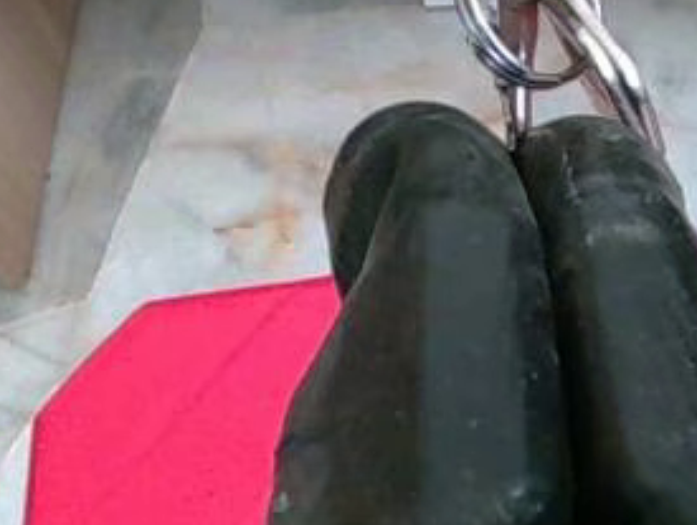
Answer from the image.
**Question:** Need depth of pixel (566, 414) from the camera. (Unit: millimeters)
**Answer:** The distance from the camera to pixel (566, 414) is 61 mm.

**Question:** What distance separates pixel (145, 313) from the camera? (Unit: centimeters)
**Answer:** The distance between the lens and pixel (145, 313) is 35.1 cm.

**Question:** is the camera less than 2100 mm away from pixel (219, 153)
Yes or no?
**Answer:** yes

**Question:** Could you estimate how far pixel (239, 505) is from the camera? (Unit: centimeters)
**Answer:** The z-distance from the camera to pixel (239, 505) is 31.4 cm.

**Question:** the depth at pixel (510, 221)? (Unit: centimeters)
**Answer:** Relative to the camera, pixel (510, 221) sits at a depth of 6.9 cm.

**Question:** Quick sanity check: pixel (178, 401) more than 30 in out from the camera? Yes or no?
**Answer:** no

